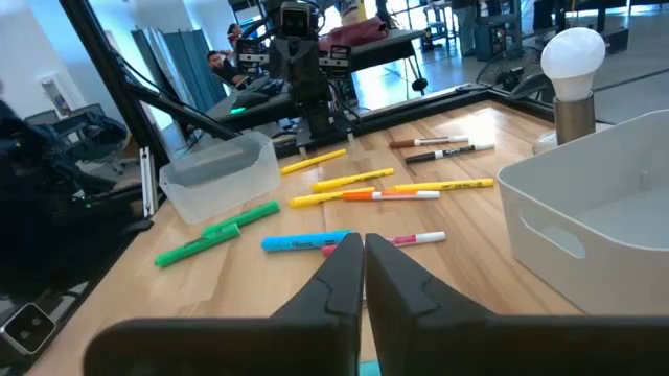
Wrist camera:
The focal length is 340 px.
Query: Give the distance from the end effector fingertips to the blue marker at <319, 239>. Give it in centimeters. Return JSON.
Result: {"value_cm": 29}
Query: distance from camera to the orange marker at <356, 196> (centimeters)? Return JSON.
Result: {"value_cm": 48}
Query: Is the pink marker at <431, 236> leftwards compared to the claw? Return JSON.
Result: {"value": false}
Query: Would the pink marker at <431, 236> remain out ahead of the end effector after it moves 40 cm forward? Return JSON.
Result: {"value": false}
